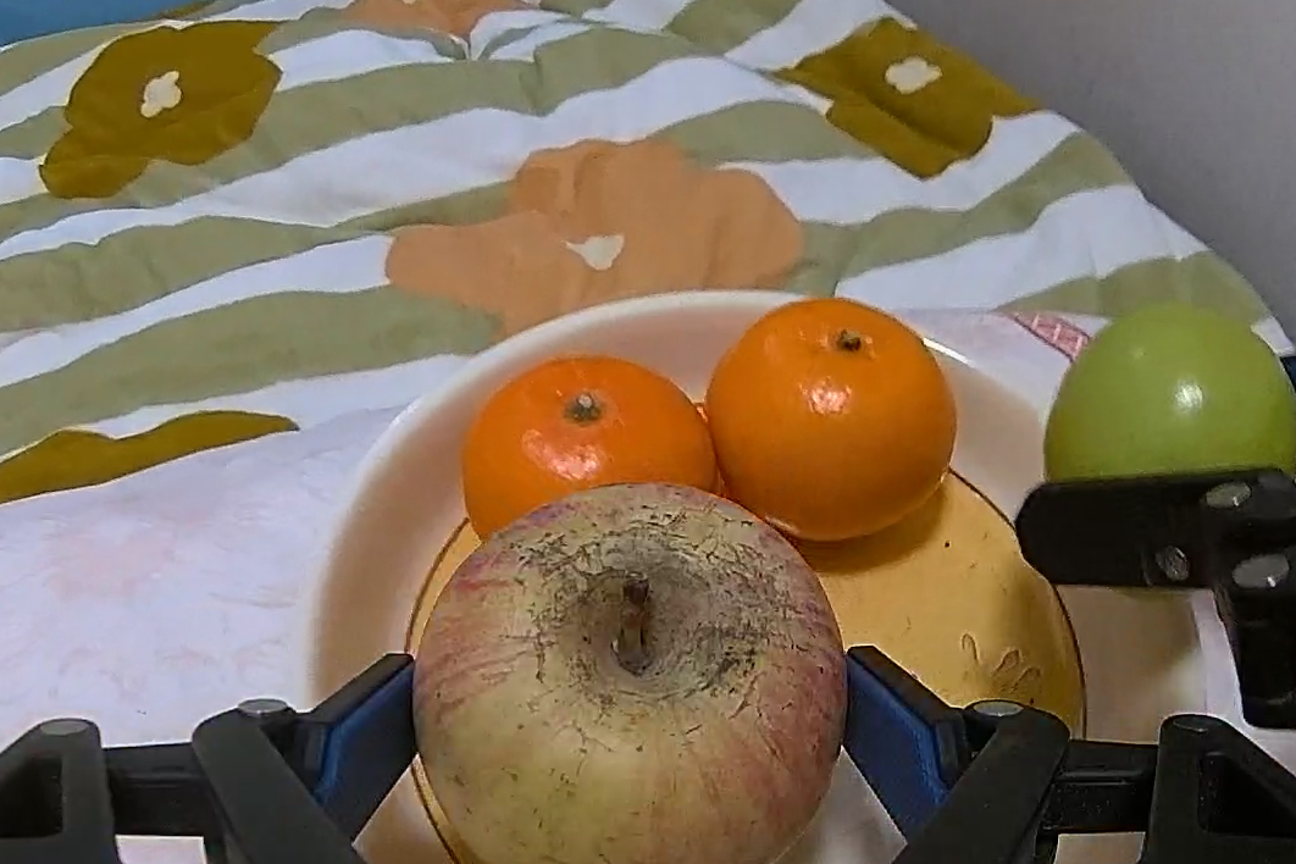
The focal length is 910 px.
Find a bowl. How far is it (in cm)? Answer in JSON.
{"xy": [356, 543], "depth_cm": 20.0}
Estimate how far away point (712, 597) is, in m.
0.13
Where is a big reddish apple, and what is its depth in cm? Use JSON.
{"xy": [631, 702], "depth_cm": 12.3}
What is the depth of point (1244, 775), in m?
0.08
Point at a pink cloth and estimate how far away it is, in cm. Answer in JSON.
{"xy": [39, 592], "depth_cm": 22.1}
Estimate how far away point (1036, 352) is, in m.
0.28
